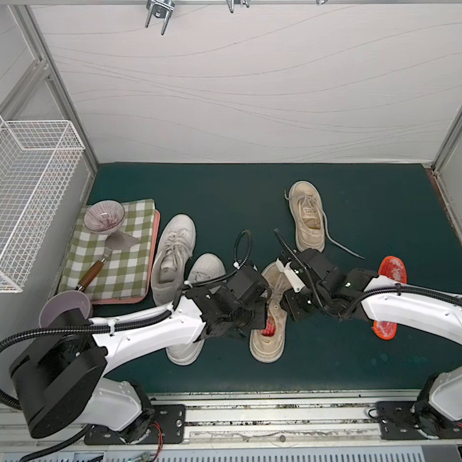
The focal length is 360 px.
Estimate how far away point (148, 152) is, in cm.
123.1
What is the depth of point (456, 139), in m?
1.147
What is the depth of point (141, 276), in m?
0.957
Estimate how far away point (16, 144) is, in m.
0.809
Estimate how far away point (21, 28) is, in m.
0.868
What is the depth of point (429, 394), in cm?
65.5
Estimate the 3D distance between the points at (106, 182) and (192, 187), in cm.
29.0
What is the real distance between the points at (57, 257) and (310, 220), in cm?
73.6
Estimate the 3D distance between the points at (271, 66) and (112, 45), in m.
0.425
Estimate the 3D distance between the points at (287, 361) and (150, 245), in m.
0.485
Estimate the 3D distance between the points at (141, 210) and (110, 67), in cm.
41.5
